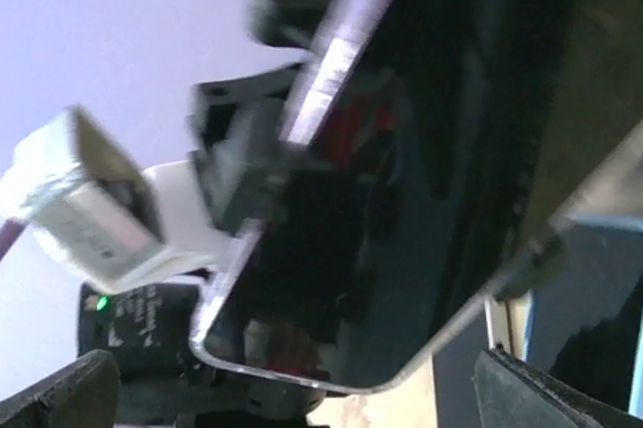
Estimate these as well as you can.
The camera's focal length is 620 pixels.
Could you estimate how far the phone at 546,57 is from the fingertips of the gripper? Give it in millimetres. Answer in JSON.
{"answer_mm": 85}

